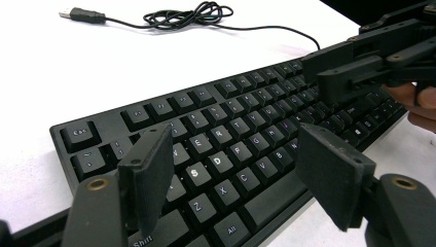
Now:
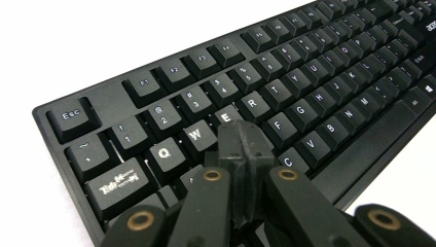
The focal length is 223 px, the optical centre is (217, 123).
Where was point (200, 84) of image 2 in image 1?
[180, 118]
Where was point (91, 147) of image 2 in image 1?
[92, 156]
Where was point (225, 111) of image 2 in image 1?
[197, 138]
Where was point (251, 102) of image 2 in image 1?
[218, 132]
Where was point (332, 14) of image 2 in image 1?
[285, 75]
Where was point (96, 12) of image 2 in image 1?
[104, 62]
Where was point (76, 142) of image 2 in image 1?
[81, 152]
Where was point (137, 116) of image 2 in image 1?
[130, 137]
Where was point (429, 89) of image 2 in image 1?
[358, 132]
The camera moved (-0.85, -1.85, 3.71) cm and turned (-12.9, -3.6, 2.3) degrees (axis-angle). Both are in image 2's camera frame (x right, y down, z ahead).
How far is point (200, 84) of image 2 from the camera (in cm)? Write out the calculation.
Match in image 1: (180, 118)
Lens distortion: small
Corrected for the turn = (180, 118) rotated by (12.9, 3.6, -2.3) degrees = (192, 68)
Shift in y = 68 - 84 = -16 px
Pixels from centre = 68 - 123 = -55 px
Depth = (focal length * move down - pixels from centre * move ahead) / shift = (223 * (-1.85) - (-55) * 3.71) / (-16) = (-412.55 - (-204.05)) / (-16) = -208.5 / (-16) = 13.0 cm
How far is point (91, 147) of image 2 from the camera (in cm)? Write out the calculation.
Match in image 1: (92, 156)
Lens distortion: small
Corrected for the turn = (92, 156) rotated by (12.9, 3.6, -2.3) degrees = (111, 110)
Shift in y = 110 - 147 = -37 px
Pixels from centre = 110 - 123 = -13 px
Depth = (focal length * move down - pixels from centre * move ahead) / shift = (223 * (-1.85) - (-13) * 3.71) / (-37) = (-412.55 - (-48.23)) / (-37) = -364.32 / (-37) = 9.8 cm
